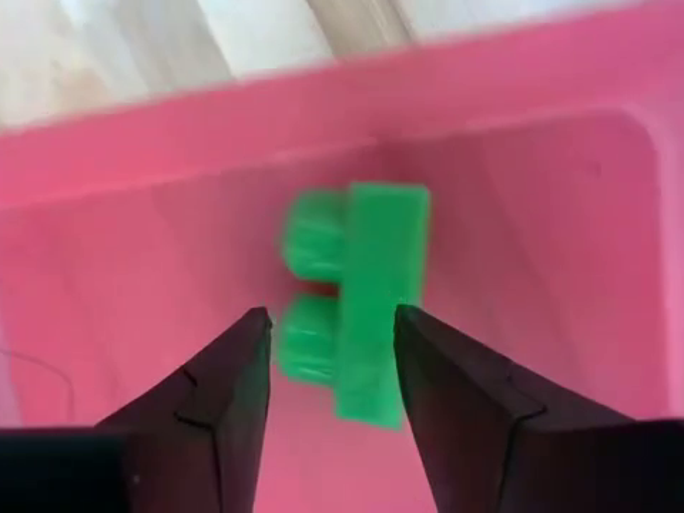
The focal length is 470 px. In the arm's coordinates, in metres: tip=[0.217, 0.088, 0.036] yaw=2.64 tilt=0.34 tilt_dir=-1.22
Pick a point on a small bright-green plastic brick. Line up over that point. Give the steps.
Small bright-green plastic brick: at (358, 230)
Spot straight below the gripper: (355, 304)
Offset right in the picture ≈ 0.001 m
Offset up in the picture ≈ 0.021 m
Picture right, in the arm's axes = (cos(yaw), sin(yaw)) = (cos(2.64), sin(2.64)) = (-0.877, 0.481)
Picture up, in the arm's axes = (-sin(yaw), cos(yaw)) = (-0.481, -0.877)
Move = offset right · picture right + offset up · picture up = 0.001 · (-0.877, 0.481) + 0.021 · (-0.481, -0.877) = (-0.011, -0.018) m
Target = tip + move = (0.217, 0.088) + (-0.011, -0.018) = (0.206, 0.070) m
Distance to move = √((-0.011)² + (-0.018)²) = 0.021 m
Lined up to begin with (within 0.02 m)? 0.021 ≥ 0.02, so no
